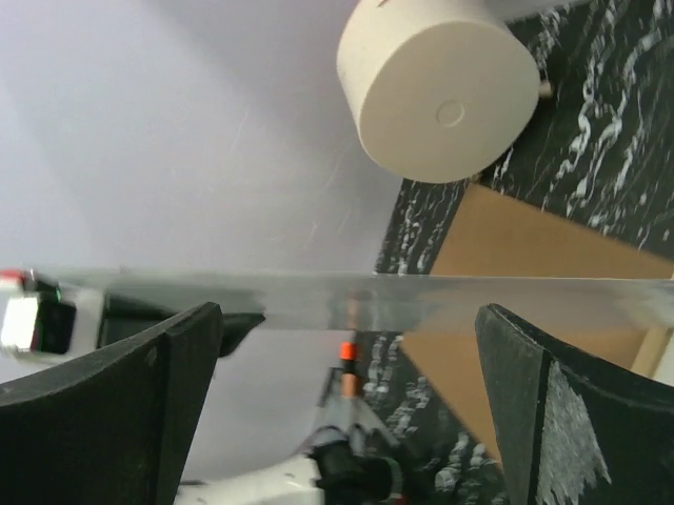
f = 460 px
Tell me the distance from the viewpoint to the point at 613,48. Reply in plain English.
Seen from the camera, the point at 613,48 lies at a depth of 53.0 cm.

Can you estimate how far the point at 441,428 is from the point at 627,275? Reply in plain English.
The Euclidean distance from the point at 627,275 to the point at 441,428 measures 34.3 cm.

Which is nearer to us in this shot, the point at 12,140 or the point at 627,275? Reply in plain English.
Between the point at 12,140 and the point at 627,275, the one more in the foreground is the point at 627,275.

